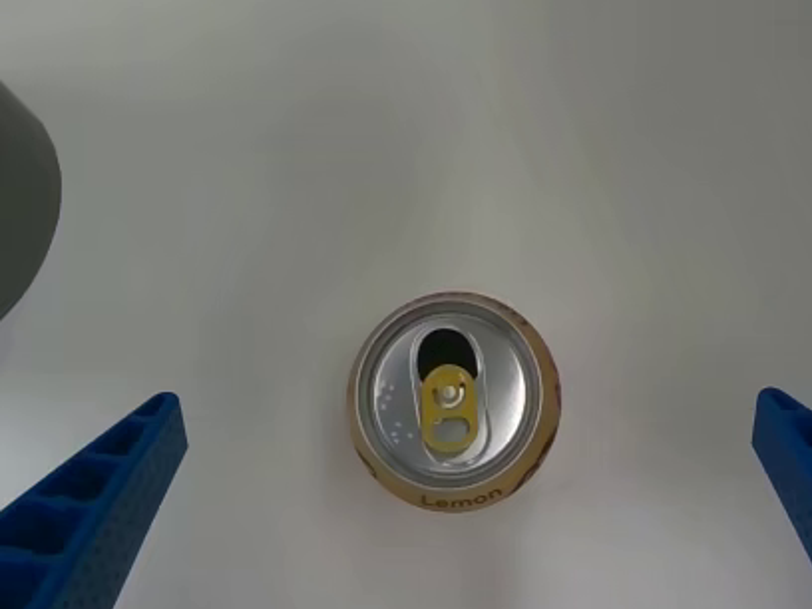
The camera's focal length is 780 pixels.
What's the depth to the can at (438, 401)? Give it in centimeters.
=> 22.5 centimeters.
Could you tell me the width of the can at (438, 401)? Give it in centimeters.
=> 6.2 centimeters.
